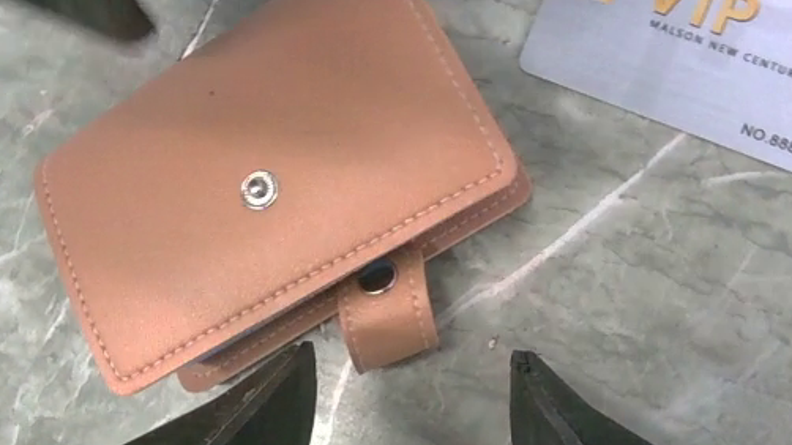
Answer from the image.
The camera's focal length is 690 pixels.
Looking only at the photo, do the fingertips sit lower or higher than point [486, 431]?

Higher

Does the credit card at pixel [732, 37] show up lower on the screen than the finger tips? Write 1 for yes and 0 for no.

0

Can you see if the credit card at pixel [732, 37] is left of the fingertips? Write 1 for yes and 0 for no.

0

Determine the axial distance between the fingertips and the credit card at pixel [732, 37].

Around 2.8 inches

